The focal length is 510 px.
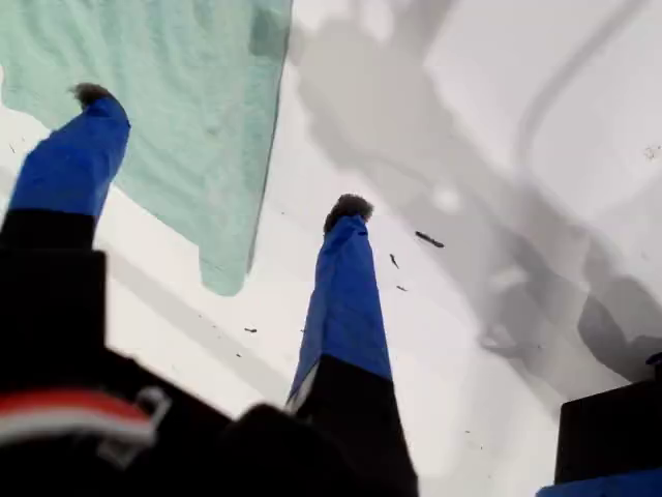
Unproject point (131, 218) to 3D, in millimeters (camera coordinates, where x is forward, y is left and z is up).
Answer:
(361, 139, 21)

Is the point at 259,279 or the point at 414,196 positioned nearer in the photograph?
the point at 414,196

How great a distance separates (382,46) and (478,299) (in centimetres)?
12.7

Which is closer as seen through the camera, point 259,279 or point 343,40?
point 343,40

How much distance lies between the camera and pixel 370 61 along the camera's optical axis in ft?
0.715

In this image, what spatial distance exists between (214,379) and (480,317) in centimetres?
23.0

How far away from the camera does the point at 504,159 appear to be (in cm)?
21.1

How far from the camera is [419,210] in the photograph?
0.243 meters

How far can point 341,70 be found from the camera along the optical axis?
22.6 cm

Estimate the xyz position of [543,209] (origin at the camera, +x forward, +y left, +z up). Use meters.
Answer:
(0.212, -0.090, 0.016)

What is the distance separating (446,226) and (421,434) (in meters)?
0.149

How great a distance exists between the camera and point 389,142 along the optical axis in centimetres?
23.2

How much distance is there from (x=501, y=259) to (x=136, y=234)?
10.08 inches

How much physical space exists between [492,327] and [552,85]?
0.390ft

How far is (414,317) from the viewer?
0.277m

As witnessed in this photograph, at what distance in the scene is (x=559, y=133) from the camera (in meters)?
0.195

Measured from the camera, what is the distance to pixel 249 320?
354 mm

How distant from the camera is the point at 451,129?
0.708 ft

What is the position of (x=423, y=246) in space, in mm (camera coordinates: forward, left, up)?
(252, -48, 1)

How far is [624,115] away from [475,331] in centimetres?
12.3

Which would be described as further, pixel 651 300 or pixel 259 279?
pixel 259 279
